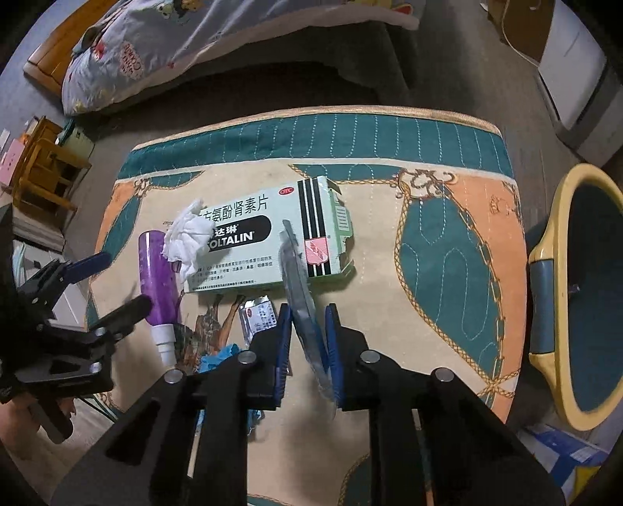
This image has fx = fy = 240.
I need to know which is nearer the camera, the spot at pixel (248,76) or the spot at pixel (266,280).
spot at pixel (266,280)
Quick one: depth of the pale green medicine box? (Unit: cm) Leave out the unit.
16.4
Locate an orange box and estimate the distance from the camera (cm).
not in this picture
